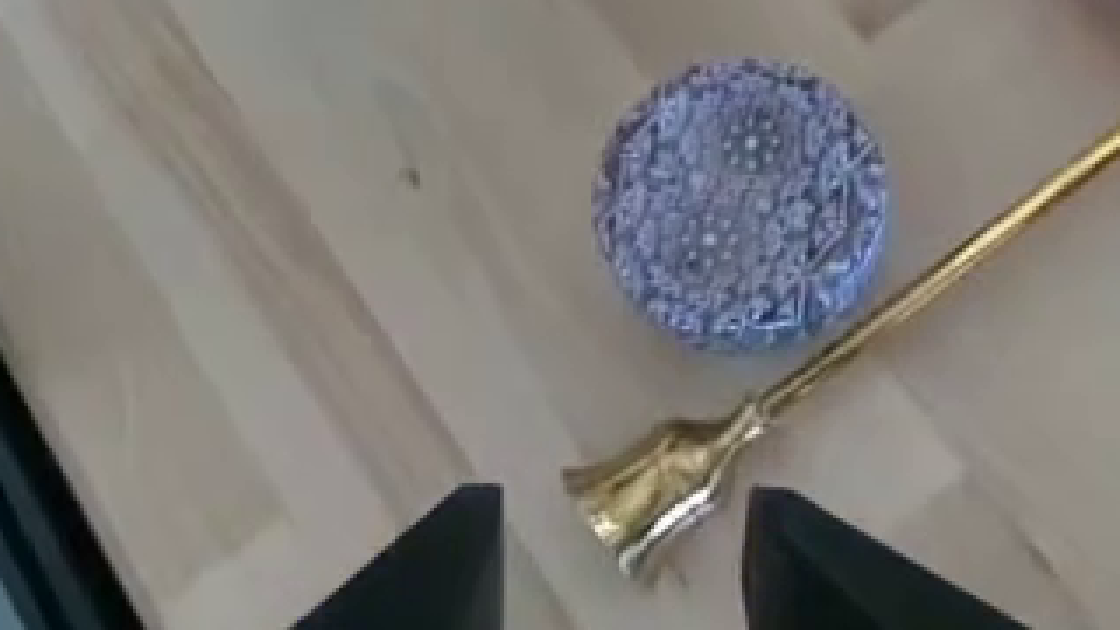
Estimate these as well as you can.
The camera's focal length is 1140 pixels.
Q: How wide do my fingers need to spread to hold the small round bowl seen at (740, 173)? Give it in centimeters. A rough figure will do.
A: 6
